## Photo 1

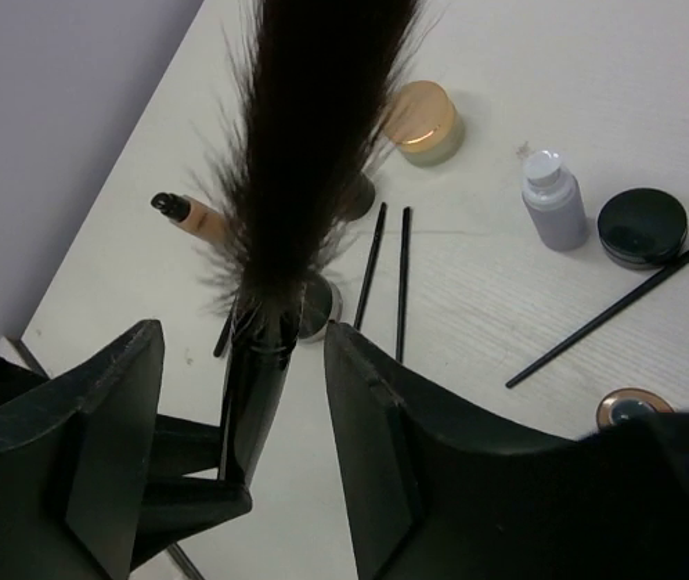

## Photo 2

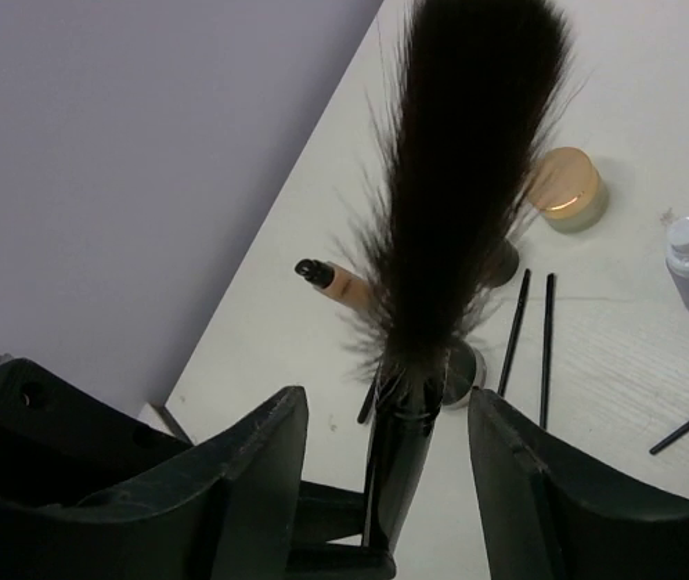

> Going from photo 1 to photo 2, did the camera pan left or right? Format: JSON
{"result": "left"}
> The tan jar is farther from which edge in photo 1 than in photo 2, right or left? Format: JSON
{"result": "right"}
